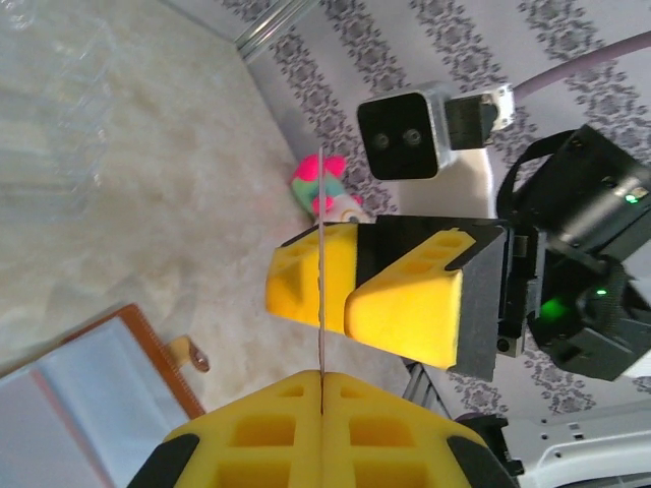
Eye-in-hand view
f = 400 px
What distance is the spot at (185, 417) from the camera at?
around 28.2 cm
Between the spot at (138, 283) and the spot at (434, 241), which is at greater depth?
the spot at (138, 283)
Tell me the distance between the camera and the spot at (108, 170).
around 35.0 cm
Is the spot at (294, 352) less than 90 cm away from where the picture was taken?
yes
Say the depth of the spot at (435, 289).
around 12.7 cm
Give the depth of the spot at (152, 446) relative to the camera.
around 25.1 cm
